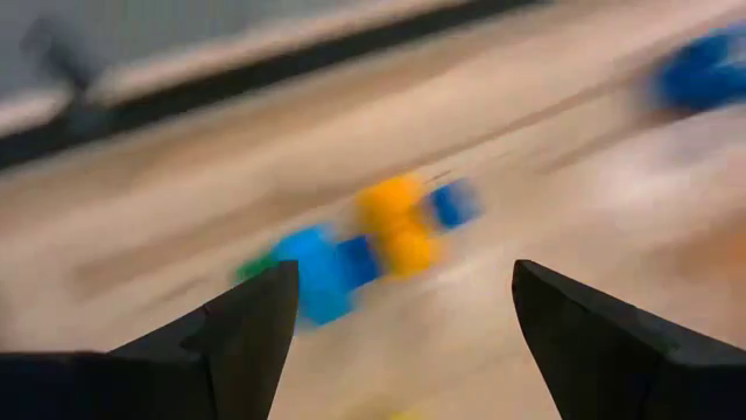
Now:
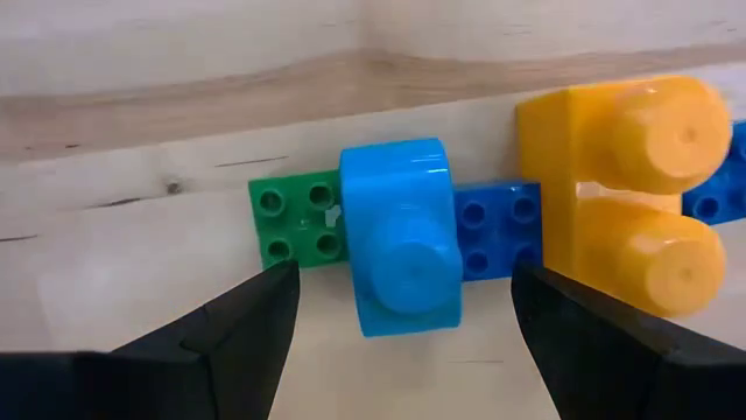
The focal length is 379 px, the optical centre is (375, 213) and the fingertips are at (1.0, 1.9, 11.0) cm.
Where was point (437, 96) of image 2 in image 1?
[309, 206]
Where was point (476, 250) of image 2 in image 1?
[350, 270]
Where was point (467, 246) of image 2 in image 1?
[347, 269]
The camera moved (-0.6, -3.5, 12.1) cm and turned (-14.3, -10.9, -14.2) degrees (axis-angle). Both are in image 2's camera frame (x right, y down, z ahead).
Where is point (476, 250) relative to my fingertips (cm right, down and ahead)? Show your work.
In image 1: (350, 270)
Lens distortion: small
Without the rotation = (350, 270) rotated by (14.3, 10.9, 14.2) degrees = (420, 177)
Shift in y = 177 - 250 = -73 px
Pixels from centre = 177 - 213 = -36 px
Depth = (focal length * move down - pixels from centre * move ahead) / shift = (379 * (-3.5) - (-36) * 12.1) / (-73) = (-1326.5 - (-435.6)) / (-73) = -890.9 / (-73) = 12.2 cm
Right of the camera = (x - centre x) * depth / focal length = (476 - 375) * 12.2 / 379 = 3.3 cm
Down from the camera = (y - centre y) * depth / focal length = (250 - 213) * 12.2 / 379 = 1.2 cm
Offset = (right, down, depth) - fingertips = (3.3, 1.2, 12.2) - (1.0, 1.9, 11.0) = (2.3, -0.7, 1.2) cm
Between the fingers? maybe
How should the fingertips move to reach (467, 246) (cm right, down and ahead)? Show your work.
In image 1: (347, 269)
Lens distortion: small
Without the rotation = (347, 269) rotated by (14.3, 10.9, 14.2) degrees = (418, 175)
Shift in y = 175 - 246 = -71 px
Pixels from centre = 175 - 213 = -38 px
Depth = (focal length * move down - pixels from centre * move ahead) / shift = (379 * (-3.5) - (-38) * 12.1) / (-71) = (-1326.5 - (-459.8)) / (-71) = -866.7 / (-71) = 12.2 cm
Right of the camera = (x - centre x) * depth / focal length = (467 - 375) * 12.2 / 379 = 3.0 cm
Down from the camera = (y - centre y) * depth / focal length = (246 - 213) * 12.2 / 379 = 1.1 cm
Offset = (right, down, depth) - fingertips = (3.0, 1.1, 12.2) - (1.0, 1.9, 11.0) = (2.0, -0.8, 1.2) cm
Between the fingers? no
